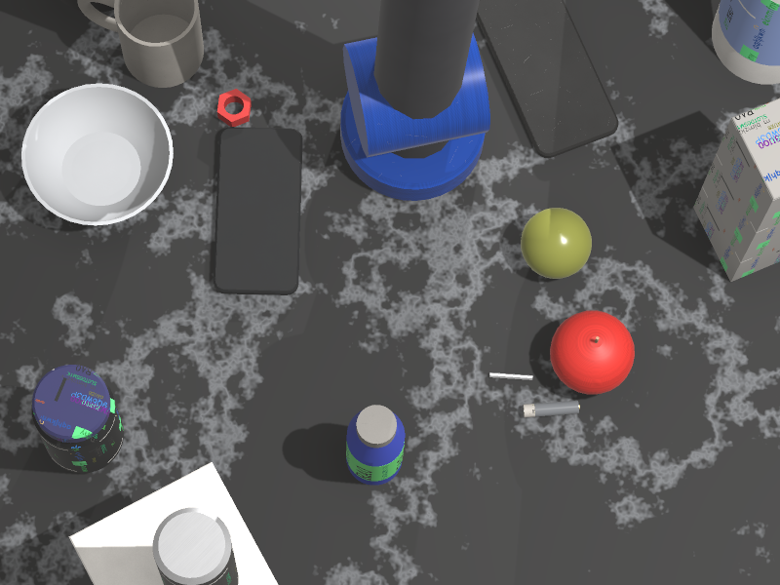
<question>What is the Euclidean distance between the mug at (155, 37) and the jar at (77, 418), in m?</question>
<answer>0.37 meters</answer>
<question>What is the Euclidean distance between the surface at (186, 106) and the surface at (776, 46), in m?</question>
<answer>0.48 meters</answer>
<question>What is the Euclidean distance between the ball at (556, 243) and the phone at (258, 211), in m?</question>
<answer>0.24 meters</answer>
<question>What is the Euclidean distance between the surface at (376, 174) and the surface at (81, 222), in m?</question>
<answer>0.24 meters</answer>
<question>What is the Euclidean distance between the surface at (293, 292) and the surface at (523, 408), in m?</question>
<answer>0.21 meters</answer>
